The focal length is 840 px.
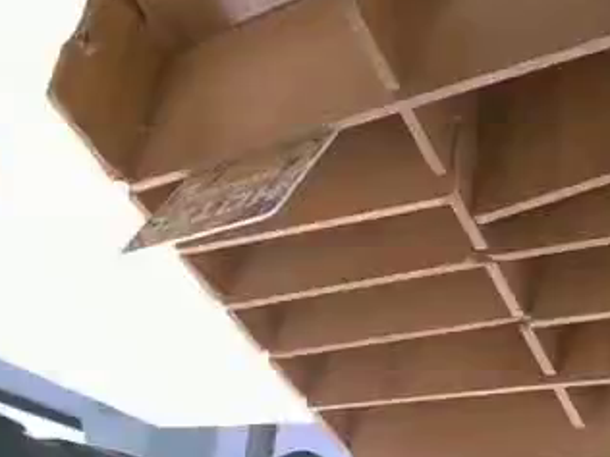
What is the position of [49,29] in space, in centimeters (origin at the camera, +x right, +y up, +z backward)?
(-9.1, 7.2, -33.1)

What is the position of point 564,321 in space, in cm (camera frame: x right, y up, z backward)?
(7.2, -2.6, -22.4)

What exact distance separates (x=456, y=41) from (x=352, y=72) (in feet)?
0.101

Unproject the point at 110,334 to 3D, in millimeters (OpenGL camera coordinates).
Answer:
(-135, -77, -615)

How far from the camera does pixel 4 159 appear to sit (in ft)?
1.372

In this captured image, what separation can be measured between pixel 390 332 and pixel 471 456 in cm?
5.8

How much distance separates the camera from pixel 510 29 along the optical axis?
0.187m

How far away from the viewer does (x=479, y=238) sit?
0.714ft

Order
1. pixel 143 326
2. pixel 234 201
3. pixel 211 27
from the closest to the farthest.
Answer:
pixel 234 201, pixel 211 27, pixel 143 326

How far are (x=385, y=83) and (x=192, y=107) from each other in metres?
0.076

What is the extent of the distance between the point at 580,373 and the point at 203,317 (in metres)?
0.355

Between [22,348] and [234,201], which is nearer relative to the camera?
[234,201]

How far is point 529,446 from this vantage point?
265 millimetres

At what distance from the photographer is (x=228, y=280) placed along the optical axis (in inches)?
11.02

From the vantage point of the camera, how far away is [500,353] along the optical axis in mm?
258

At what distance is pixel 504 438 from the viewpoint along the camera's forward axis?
0.896 ft

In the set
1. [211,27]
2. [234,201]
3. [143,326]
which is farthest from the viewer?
[143,326]

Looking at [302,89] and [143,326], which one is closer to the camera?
[302,89]

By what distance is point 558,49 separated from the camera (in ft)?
0.574

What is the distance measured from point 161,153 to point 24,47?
4.68 inches

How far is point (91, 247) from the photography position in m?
0.492

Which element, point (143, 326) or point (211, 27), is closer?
point (211, 27)

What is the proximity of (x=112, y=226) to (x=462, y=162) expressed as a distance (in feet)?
0.932
